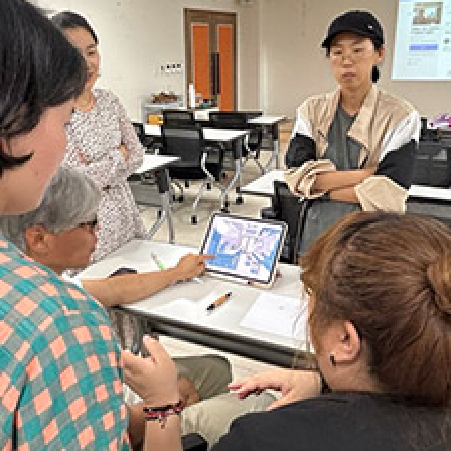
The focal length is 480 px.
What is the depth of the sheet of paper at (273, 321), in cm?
141.9
